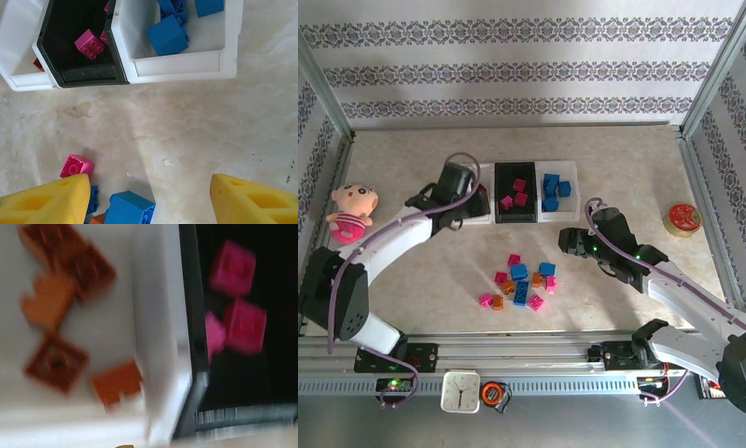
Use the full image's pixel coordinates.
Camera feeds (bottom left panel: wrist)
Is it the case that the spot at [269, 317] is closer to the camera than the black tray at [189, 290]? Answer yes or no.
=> no
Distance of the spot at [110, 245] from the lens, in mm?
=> about 246 mm
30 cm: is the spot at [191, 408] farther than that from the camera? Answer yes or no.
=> no
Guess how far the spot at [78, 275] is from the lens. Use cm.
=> about 21.1 cm
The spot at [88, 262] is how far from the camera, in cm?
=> about 21.5 cm
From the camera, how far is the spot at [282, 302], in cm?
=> about 24.5 cm
